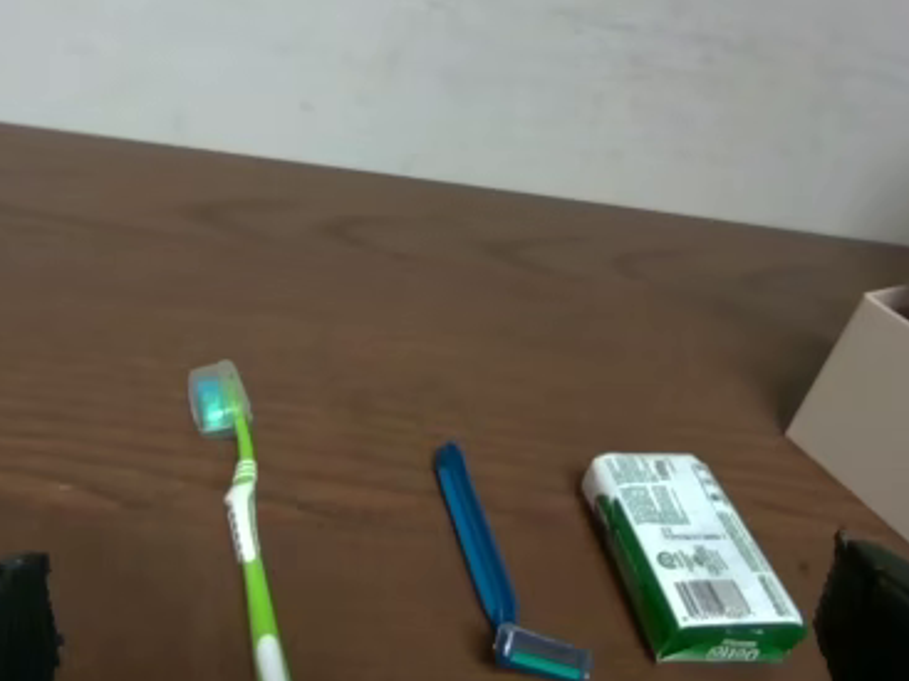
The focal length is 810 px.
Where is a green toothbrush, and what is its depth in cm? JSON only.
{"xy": [221, 404], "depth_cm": 34.6}
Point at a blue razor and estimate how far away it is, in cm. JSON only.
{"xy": [528, 652], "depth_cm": 27.4}
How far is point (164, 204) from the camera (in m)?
0.51
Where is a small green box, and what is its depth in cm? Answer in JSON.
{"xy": [704, 590], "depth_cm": 29.2}
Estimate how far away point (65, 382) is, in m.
0.35
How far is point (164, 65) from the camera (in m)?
0.55
